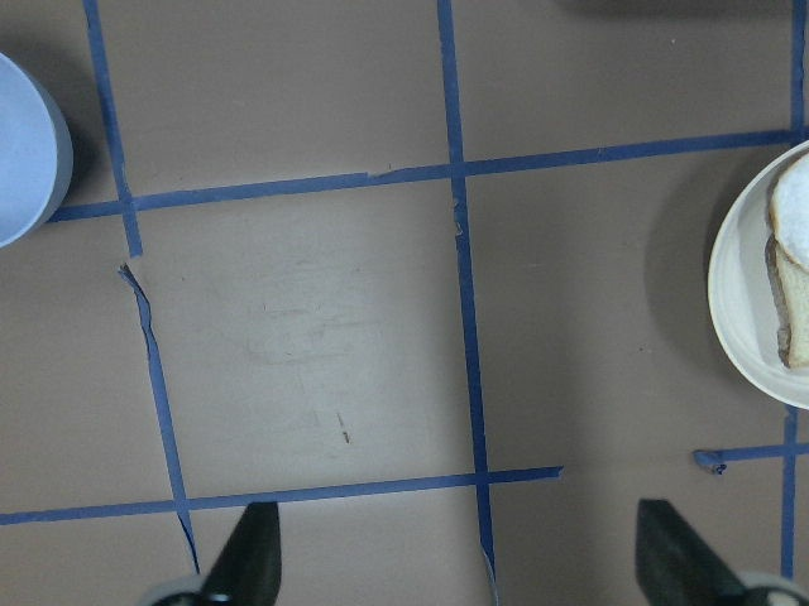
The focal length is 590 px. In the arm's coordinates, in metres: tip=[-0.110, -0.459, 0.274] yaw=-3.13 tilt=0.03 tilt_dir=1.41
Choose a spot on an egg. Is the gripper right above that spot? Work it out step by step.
Egg: pixel (788, 234)
Going straight down, the gripper lands at: (428, 328)
Gap right in the picture: about 0.247 m
Gap up in the picture: about 0.066 m
Picture right, in the arm's axes = (cos(yaw), sin(yaw)) = (cos(-3.13), sin(-3.13)) = (-1.000, -0.012)
Picture up, in the arm's axes = (-sin(yaw), cos(yaw)) = (0.012, -1.000)
Move = gap right * picture right + gap up * picture up = 0.247 * (-1.000, -0.012) + 0.066 * (0.012, -1.000) = (-0.246, -0.069) m
New position = tip + move = (-0.110, -0.459) + (-0.246, -0.069) = (-0.356, -0.528) m
Distance to move = sqrt((-0.246)^2 + (-0.069)^2) = 0.255 m
Lined up (within 0.02 m)? 0.255 >= 0.02, so no
